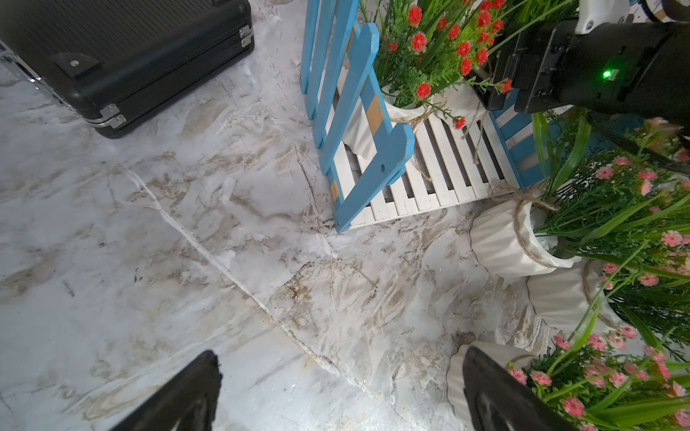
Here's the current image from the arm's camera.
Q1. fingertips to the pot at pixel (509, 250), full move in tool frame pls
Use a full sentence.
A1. The hand-frame displacement from the fingertips to the pot at pixel (509, 250) is 7.6 in to the right, 2.5 in down and 6.8 in forward.

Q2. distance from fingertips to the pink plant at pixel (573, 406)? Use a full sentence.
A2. The pink plant at pixel (573, 406) sits 6.4 in from the gripper's fingertips.

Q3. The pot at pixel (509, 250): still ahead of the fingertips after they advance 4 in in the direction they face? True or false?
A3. True.

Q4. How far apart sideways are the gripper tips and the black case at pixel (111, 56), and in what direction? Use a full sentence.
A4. Compared with the fingertips, the black case sits off to the side by 8.1 in to the left.

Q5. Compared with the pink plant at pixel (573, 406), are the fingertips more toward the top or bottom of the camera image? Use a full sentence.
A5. The fingertips are nearer the top of the camera image than the pink plant at pixel (573, 406).

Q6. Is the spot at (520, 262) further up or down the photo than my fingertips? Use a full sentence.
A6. The spot at (520, 262) is further up in the photo.

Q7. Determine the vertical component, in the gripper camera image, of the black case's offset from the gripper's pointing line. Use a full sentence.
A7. In the end effector frame, the vertical misalignment between the approach axis and the black case is 4.6 in up.

